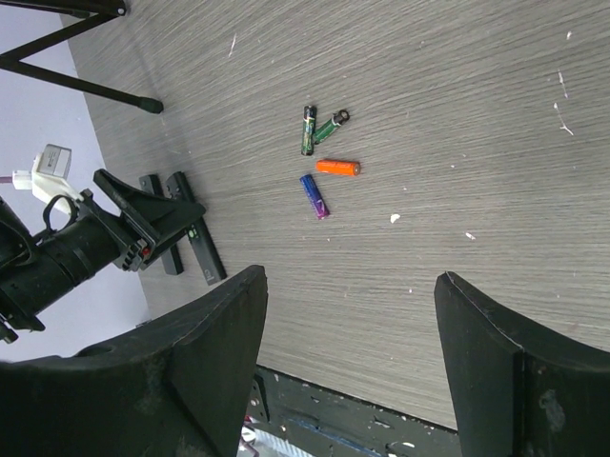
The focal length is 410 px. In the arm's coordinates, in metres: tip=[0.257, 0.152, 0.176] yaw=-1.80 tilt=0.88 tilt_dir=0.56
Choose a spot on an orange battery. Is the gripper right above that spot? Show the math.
Orange battery: pixel (337, 167)
Where the gripper would land: (518, 198)
Offset right in the picture ~ -0.149 m
Offset up in the picture ~ 0.006 m
Picture right, in the arm's axes = (cos(yaw), sin(yaw)) = (cos(-1.80), sin(-1.80)) = (-0.227, -0.974)
Picture up, in the arm's axes = (-sin(yaw), cos(yaw)) = (0.974, -0.227)
Move = offset right * picture right + offset up * picture up = -0.149 * (-0.227, -0.974) + 0.006 * (0.974, -0.227) = (0.040, 0.144) m
Target = tip + move = (0.257, 0.152) + (0.040, 0.144) = (0.297, 0.296) m
Distance to move = sqrt(0.040**2 + 0.144**2) = 0.149 m
Lined up (within 0.02 m)? 0.149 >= 0.02, so no
